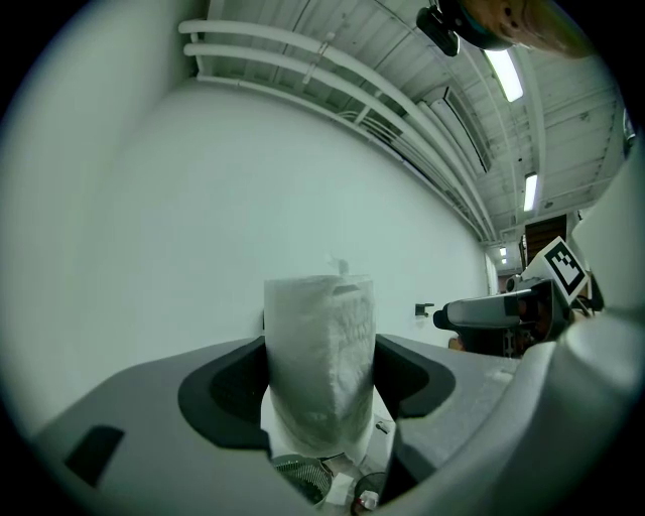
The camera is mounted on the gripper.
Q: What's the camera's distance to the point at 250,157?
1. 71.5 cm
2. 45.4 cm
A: 1.
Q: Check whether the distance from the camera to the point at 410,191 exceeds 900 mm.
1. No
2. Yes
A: 2.
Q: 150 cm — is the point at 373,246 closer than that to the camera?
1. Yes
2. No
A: 1.
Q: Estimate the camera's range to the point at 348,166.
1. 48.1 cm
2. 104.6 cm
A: 2.
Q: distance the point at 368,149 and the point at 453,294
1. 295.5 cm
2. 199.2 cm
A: 2.
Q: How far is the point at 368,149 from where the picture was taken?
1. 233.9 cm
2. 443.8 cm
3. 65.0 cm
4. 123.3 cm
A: 4.
